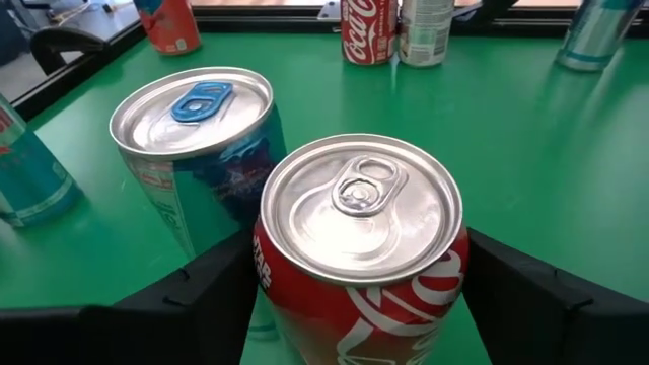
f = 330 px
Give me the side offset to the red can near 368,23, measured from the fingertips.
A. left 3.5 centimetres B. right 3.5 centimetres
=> B
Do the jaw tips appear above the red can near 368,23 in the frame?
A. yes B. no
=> B
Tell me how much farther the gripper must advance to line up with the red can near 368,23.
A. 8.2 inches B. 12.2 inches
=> B
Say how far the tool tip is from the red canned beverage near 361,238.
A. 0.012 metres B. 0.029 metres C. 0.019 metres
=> B
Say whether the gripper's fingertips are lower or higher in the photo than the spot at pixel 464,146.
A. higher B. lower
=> B
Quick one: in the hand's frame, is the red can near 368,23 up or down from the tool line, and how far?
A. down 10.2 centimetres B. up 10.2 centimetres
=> B
